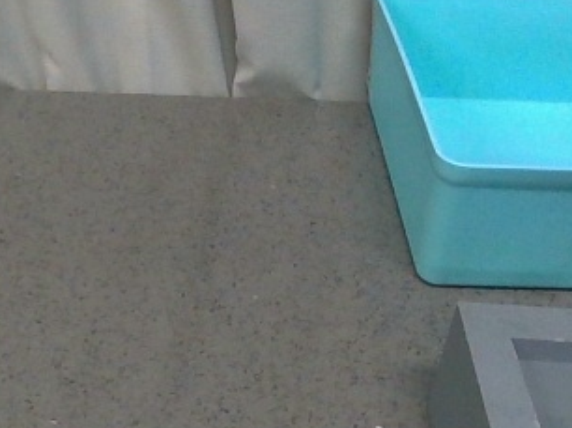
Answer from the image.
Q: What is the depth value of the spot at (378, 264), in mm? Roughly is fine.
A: 501
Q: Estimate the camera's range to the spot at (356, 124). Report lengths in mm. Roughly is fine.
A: 633
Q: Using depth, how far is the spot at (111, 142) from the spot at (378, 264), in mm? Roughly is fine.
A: 234
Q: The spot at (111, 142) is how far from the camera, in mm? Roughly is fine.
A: 585
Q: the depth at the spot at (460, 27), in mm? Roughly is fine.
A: 620
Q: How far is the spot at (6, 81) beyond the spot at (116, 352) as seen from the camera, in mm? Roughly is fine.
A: 207
